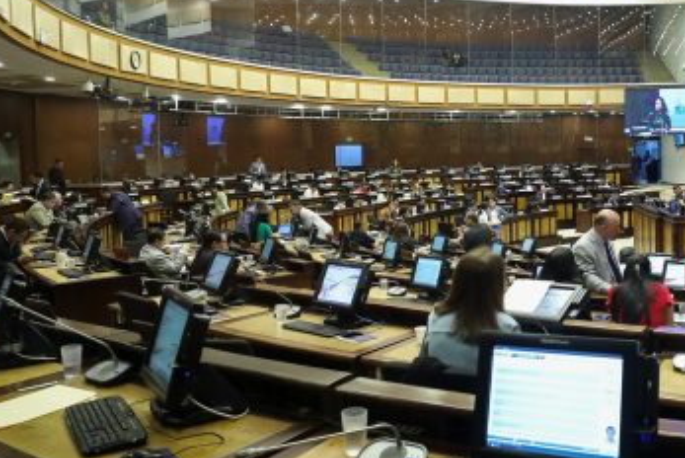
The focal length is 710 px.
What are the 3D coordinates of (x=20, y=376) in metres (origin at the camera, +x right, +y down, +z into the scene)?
(-1.48, 0.68, 3.65)

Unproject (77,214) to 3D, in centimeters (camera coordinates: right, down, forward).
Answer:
(-419, -28, 1221)

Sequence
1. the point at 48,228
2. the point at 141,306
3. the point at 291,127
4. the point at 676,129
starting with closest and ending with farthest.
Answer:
the point at 141,306 < the point at 48,228 < the point at 676,129 < the point at 291,127

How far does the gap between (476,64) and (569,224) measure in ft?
37.1

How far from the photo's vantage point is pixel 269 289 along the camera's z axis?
5.61 m

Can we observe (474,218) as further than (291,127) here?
No

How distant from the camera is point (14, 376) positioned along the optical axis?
12.0ft

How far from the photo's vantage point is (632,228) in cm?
1462

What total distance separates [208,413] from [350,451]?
0.67 meters

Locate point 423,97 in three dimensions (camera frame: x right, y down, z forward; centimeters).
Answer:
(271, -435, 2311)

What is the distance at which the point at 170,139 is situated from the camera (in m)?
19.9

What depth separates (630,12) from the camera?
989 inches

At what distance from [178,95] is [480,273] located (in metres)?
15.1

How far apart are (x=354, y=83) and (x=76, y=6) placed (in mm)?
10575

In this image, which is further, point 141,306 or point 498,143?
point 498,143

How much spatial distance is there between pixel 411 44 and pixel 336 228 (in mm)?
14488

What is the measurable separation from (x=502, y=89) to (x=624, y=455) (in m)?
23.1

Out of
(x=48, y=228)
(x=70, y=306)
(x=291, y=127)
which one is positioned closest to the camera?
(x=70, y=306)

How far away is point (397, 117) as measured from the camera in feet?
80.4

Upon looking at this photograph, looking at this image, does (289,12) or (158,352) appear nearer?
(158,352)

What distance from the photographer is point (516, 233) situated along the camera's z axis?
13939 mm

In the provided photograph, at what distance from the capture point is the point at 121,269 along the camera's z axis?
768 cm

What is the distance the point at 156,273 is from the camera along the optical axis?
694 centimetres
